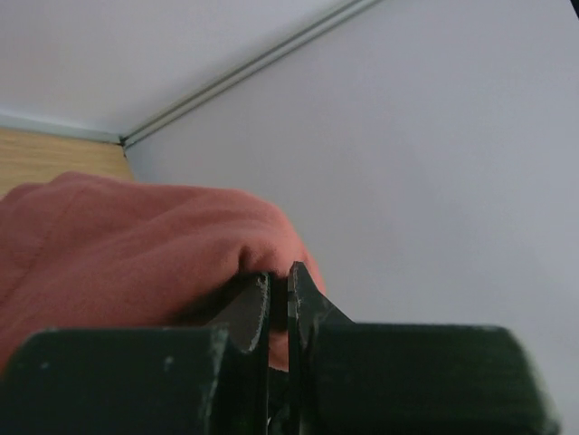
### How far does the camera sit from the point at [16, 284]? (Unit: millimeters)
143 mm

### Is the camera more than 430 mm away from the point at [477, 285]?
Yes

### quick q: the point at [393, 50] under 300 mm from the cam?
No

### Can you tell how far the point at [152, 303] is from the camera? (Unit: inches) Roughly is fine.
5 in

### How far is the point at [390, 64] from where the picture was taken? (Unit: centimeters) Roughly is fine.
68 cm

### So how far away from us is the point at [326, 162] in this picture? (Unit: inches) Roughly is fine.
29 in

